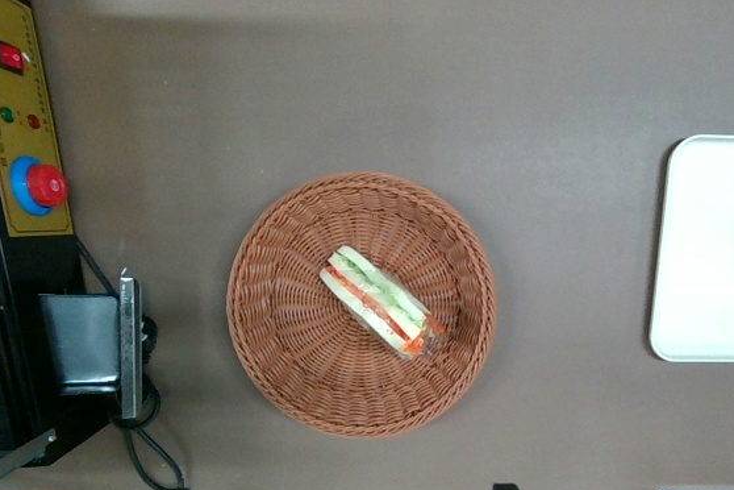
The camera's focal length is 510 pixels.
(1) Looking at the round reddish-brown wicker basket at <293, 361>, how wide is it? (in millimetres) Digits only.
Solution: 294
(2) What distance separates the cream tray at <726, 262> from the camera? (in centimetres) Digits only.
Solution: 61.1
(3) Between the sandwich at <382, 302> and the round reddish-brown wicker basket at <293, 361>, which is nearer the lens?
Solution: sandwich
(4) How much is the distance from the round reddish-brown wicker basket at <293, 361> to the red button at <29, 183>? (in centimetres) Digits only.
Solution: 31.9
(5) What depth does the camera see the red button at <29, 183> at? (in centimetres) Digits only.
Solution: 50.4
